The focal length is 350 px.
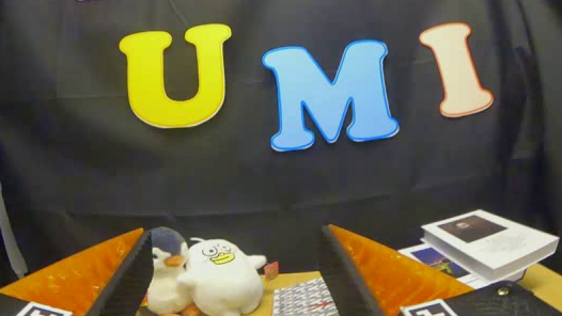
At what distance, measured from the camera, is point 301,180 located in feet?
3.012

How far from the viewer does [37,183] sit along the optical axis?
872mm

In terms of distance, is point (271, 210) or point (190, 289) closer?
point (190, 289)

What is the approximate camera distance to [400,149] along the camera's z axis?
91.2 cm

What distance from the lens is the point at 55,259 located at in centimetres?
90.2

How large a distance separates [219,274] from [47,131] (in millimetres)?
697

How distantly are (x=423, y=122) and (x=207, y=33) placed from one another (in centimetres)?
65.4

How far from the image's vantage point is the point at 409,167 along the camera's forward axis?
91.5 cm

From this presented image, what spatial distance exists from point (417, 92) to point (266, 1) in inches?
20.01

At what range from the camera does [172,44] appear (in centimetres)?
87.5

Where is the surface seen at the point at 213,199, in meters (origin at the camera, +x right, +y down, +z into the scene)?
(-0.176, 0.129, 0.914)

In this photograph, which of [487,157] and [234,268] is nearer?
[234,268]

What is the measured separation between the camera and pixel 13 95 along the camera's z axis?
816mm

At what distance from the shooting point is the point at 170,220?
0.912m

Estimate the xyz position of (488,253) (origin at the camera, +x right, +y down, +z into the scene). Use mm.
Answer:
(334, 192, 475)

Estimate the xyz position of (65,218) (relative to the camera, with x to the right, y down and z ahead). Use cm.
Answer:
(-62.2, 23.6, 89.2)

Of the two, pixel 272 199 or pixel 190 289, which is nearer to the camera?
pixel 190 289

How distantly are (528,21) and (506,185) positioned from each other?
54.8 cm

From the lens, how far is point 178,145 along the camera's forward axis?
896 mm

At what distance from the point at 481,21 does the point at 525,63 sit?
20.4cm

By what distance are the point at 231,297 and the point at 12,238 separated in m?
0.831
